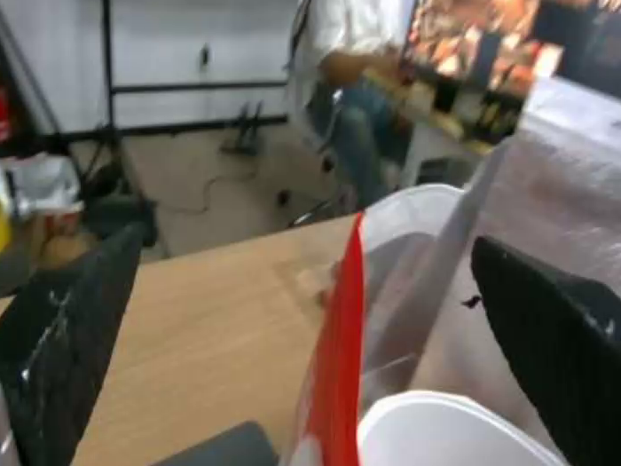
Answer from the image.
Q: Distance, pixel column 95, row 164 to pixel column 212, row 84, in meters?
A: ~0.951 m
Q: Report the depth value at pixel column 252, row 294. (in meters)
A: ~0.642 m
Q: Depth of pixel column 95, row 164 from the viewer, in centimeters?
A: ~225.3 cm
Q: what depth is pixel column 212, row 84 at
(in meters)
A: ~2.905 m
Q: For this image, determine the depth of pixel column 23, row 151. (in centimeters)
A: ~216.7 cm
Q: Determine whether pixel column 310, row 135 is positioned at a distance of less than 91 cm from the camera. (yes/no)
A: no
